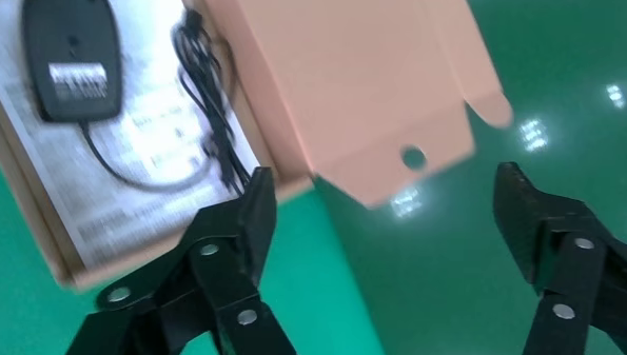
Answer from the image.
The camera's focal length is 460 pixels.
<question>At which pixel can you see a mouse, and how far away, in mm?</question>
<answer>x=71, y=44, 342 millimeters</answer>
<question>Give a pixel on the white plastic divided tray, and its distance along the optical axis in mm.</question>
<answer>No white plastic divided tray in view, so I can't say.</answer>
